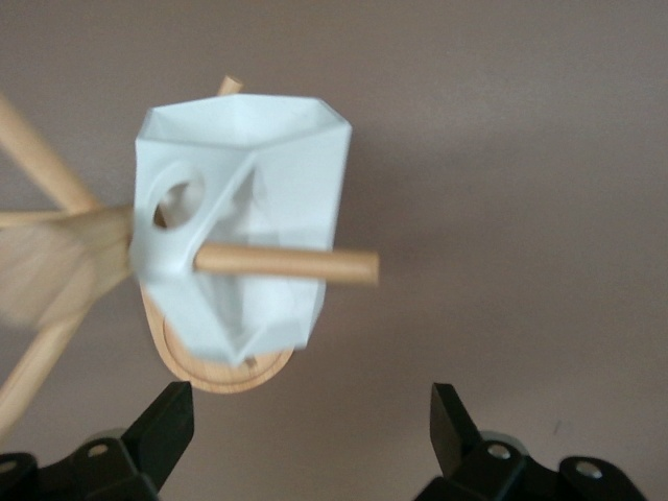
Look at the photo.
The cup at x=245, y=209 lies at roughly five inches from the camera.
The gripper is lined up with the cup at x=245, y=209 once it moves one inch left and three inches up.
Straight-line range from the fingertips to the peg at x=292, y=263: three inches.
